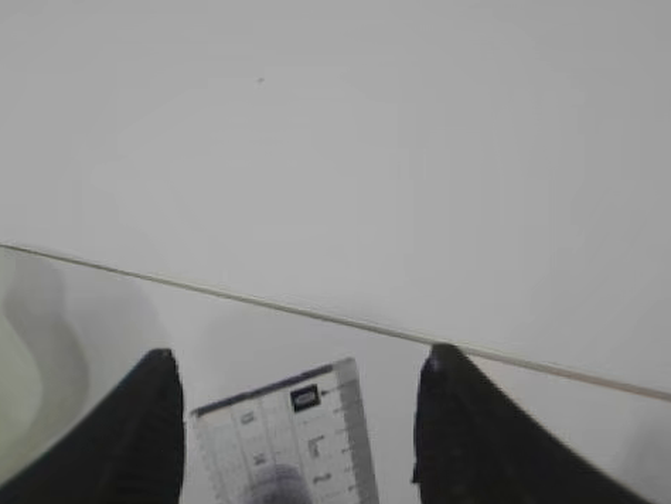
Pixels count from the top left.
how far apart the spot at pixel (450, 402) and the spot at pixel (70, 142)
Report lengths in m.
0.393m

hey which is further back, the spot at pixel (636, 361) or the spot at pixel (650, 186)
the spot at pixel (650, 186)

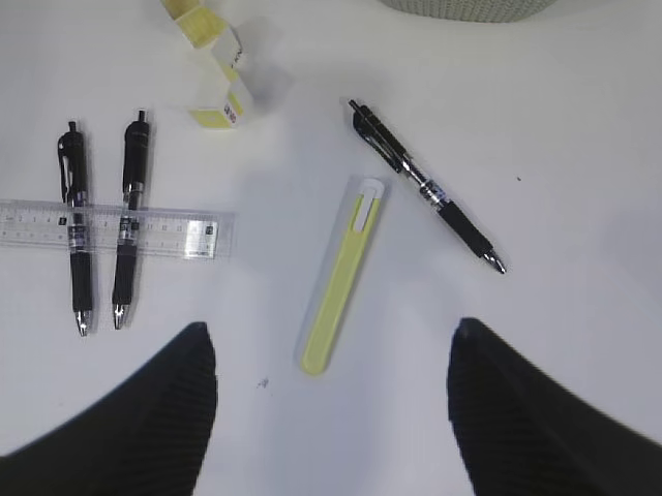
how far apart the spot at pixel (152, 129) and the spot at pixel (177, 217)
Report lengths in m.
0.069m

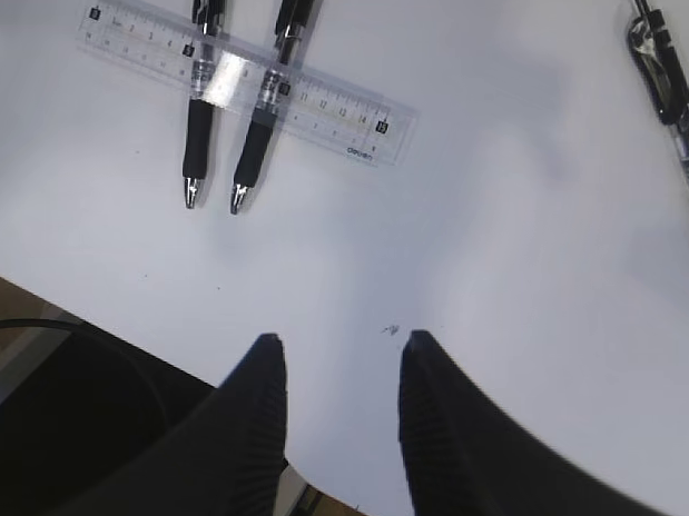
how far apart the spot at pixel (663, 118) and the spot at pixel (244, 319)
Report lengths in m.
0.223m

